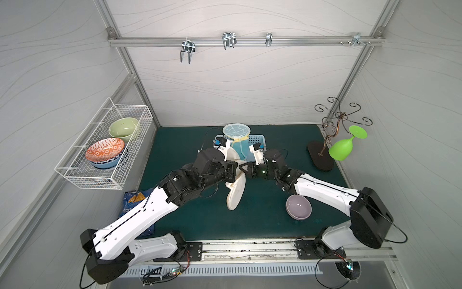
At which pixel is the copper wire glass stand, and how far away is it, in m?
(321, 154), 1.056 m
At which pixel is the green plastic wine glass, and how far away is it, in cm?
(341, 149), 81.5 cm
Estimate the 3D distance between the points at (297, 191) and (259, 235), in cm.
33.9
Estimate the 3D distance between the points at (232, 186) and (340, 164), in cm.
77.8
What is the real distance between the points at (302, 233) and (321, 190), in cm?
42.4
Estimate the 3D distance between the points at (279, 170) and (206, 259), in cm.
49.3
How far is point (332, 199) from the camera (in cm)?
49.7
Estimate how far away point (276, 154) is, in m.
0.645
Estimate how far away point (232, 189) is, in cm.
66.4
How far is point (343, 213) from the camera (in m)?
0.491
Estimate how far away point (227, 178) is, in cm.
57.2
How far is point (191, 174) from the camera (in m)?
0.483
